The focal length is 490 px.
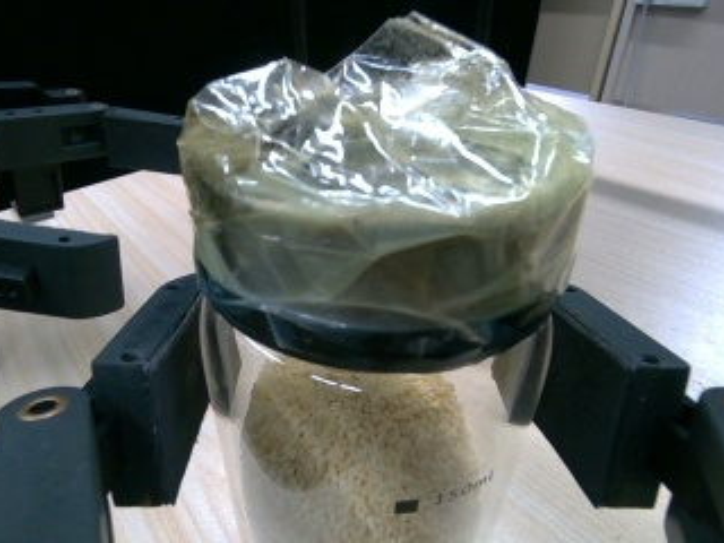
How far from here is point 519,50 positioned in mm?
1379

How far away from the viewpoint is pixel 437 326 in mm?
46

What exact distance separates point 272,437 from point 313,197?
34mm

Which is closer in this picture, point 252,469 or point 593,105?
point 252,469

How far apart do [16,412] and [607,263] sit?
289 mm

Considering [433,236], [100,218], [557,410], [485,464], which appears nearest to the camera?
[433,236]

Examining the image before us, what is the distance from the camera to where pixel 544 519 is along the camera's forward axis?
0.527ft

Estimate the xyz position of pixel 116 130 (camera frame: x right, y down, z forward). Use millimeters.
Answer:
(-97, -56, 187)

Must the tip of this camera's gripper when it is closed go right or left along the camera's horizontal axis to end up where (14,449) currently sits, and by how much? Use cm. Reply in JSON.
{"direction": "left", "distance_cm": 3.8}

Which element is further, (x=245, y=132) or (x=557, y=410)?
(x=557, y=410)

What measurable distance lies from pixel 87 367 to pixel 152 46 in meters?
0.872

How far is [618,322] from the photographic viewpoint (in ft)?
0.262

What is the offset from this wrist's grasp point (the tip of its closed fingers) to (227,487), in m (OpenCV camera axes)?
(-0.046, 0.068, 0.053)

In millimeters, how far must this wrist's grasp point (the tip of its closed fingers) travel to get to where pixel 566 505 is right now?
110

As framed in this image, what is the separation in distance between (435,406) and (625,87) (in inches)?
71.84

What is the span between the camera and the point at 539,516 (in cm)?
16.1

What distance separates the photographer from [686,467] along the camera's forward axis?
0.068 meters

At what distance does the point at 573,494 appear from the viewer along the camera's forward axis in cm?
16.8

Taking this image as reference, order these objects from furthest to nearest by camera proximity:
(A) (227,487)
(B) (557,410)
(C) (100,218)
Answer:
1. (C) (100,218)
2. (A) (227,487)
3. (B) (557,410)

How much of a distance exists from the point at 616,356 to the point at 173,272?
0.249 m

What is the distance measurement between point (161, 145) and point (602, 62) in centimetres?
172.4

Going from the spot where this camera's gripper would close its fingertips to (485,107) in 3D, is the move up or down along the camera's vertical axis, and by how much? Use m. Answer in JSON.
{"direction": "up", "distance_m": 0.022}

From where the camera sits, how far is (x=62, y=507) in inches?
1.79

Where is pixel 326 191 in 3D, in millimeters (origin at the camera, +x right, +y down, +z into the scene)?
(-3, -7, 41)

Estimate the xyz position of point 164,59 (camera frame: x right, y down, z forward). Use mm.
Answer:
(-382, -409, 917)

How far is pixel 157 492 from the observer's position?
2.76 inches

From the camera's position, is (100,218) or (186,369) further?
(100,218)
